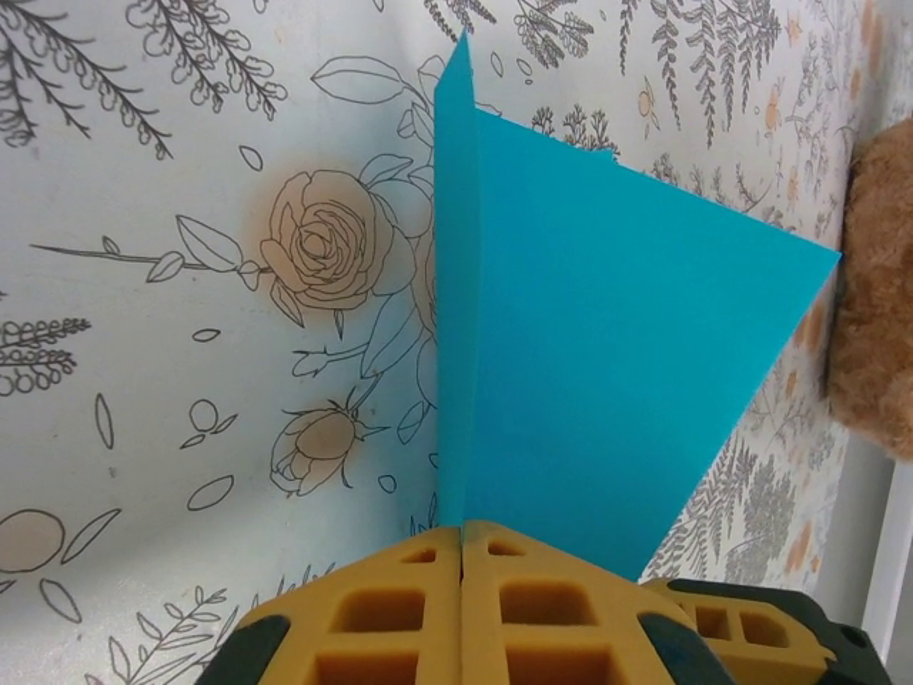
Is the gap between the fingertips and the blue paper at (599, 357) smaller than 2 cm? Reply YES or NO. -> NO.
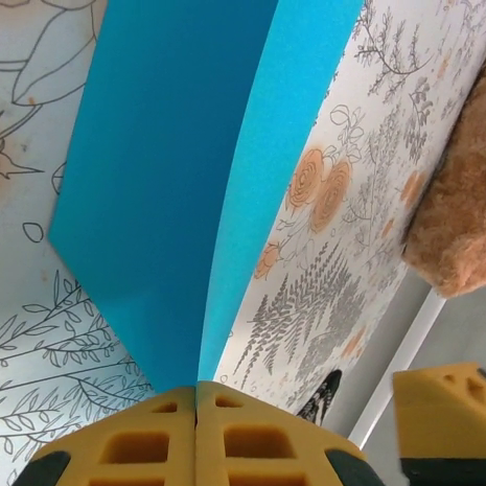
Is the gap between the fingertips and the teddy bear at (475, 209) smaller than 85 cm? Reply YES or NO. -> YES.
